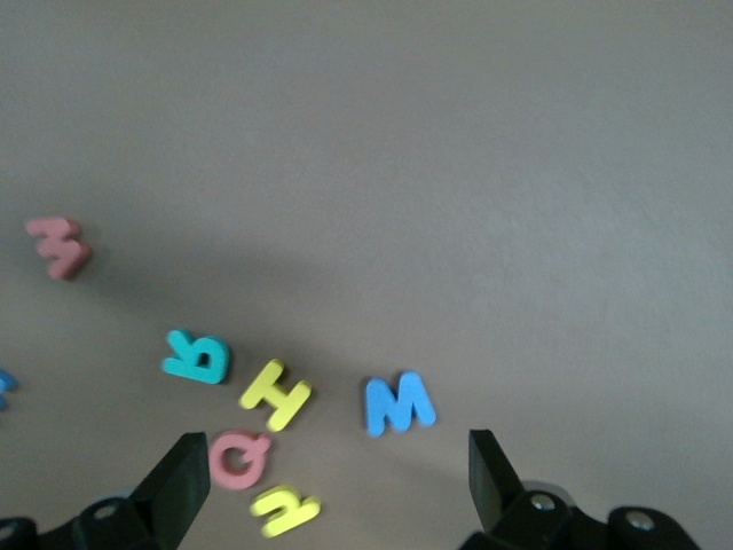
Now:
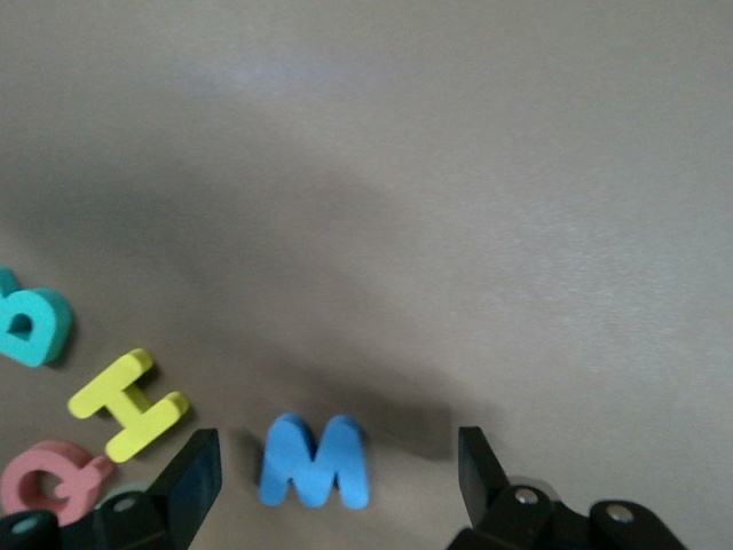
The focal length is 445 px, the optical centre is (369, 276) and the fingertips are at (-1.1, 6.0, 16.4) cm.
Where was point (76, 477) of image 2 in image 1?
[254, 446]
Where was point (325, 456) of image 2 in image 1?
[403, 397]
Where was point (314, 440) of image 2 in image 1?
[395, 389]
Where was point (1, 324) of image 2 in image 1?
[191, 361]
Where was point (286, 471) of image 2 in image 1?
[382, 410]
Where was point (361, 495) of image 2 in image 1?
[431, 416]
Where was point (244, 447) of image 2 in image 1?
[352, 404]
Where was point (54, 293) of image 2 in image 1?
[218, 337]
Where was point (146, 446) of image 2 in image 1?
[292, 417]
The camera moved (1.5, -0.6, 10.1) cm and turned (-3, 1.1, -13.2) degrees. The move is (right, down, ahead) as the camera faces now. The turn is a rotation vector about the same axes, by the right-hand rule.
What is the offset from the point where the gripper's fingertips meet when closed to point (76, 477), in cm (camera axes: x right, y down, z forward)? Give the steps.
Same point in image 1: (254, 446)
Lens distortion: small
With the camera's turn undone = (254, 446) rotated by (3, -1.1, 13.2) degrees = (214, 390)
Parallax in x = 214 − 76 = 138 px
Pixels from centre = 214 − 369 = -155 px
Depth = (focal length × move right − pixels from centre × move ahead) ÷ parallax = (445 × 1.5 − (-155) × 10.1) ÷ 138 = (667.5 − (-1565.5)) ÷ 138 = 2233 ÷ 138 = 16.2 cm
Right of the camera ≈ -10.8 cm
Down from the camera ≈ 7.4 cm
From the fingertips = (right, down, depth) − fingertips = (-10.8, 7.4, 16.2) − (-1.1, 6.0, 16.4) = (-9.7, 1.4, -0.2) cm
Between the fingers? no
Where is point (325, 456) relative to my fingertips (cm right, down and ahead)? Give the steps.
Same point in image 1: (403, 397)
Lens distortion: small
With the camera's turn undone = (403, 397) rotated by (3, -1.1, 13.2) degrees = (369, 376)
Parallax in y = 376 − 456 = -80 px
Pixels from centre = 376 − 276 = 100 px
Depth = (focal length × move down − pixels from centre × move ahead) ÷ parallax = (445 × (-0.6) − 100 × 10.1) ÷ (-80) = (-267 − 1010) ÷ (-80) = -1277 ÷ (-80) = 16.0 cm
Right of the camera = (x − centre x) × depth ÷ focal length = (325 − 369) × 16.0 ÷ 445 = -1.6 cm
Down from the camera = (y − centre y) × depth ÷ focal length = (456 − 276) × 16.0 ÷ 445 = 6.5 cm
From the fingertips = (right, down, depth) − fingertips = (-1.6, 6.5, 16.0) − (-1.1, 6.0, 16.4) = (-0.5, 0.5, -0.4) cm
Between the fingers? yes
